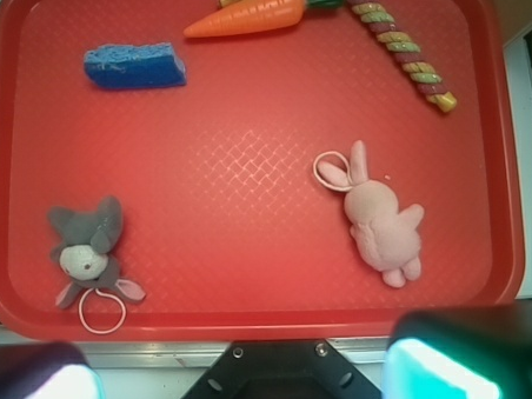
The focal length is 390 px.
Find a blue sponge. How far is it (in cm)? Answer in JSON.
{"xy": [135, 65], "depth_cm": 28.0}
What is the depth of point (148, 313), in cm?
28.9
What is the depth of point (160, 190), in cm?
29.6
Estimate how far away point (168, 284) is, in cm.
29.1
